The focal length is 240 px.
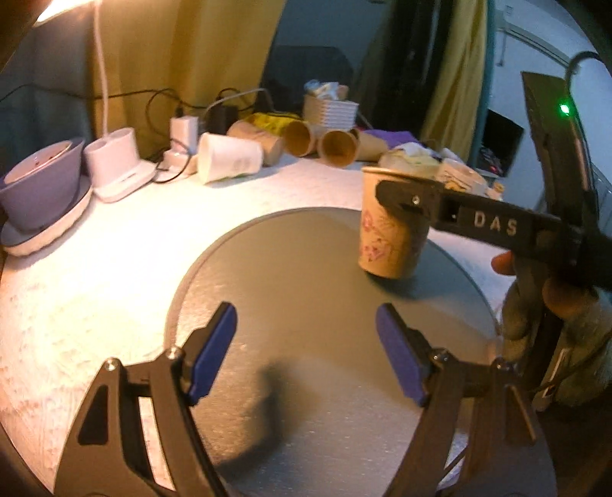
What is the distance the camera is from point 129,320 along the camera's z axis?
13.4 cm

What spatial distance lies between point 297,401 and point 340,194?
28.3 centimetres

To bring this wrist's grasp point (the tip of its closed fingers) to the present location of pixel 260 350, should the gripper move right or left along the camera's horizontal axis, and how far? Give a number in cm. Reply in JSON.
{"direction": "left", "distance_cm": 2.9}

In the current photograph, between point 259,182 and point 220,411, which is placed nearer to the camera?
point 220,411

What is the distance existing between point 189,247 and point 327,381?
16.8 centimetres

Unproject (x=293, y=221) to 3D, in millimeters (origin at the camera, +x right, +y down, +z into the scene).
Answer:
(-12, -29, 260)

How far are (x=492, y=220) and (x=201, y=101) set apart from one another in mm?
438

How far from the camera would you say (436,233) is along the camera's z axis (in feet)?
1.002

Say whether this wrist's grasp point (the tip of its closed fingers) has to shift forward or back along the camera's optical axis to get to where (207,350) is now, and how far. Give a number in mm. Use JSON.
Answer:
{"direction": "back", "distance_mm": 51}

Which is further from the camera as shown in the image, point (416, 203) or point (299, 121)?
point (299, 121)

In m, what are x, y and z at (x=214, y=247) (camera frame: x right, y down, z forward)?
(-0.084, -0.001, 0.210)

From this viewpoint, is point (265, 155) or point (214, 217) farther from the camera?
point (265, 155)

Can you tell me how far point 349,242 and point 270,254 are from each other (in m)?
0.088

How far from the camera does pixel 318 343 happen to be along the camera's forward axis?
155 millimetres

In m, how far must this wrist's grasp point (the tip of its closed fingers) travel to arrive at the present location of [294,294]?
0.055

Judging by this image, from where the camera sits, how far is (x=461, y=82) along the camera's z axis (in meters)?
0.722

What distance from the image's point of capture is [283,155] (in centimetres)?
43.4

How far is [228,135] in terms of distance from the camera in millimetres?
344

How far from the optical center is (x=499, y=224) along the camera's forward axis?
0.077m

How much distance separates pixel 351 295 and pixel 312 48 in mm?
770

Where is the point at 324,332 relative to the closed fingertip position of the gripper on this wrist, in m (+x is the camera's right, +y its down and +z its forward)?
(0.015, 0.027, 0.031)

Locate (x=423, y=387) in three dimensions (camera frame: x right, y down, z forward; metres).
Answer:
(0.040, 0.047, 0.062)

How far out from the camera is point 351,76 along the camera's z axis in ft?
2.631

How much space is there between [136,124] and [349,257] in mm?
380

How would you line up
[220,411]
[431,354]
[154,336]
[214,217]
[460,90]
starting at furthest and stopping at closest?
[460,90] → [214,217] → [154,336] → [220,411] → [431,354]

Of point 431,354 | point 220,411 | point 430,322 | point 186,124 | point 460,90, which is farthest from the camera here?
point 460,90

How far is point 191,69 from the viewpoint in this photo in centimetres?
27.1
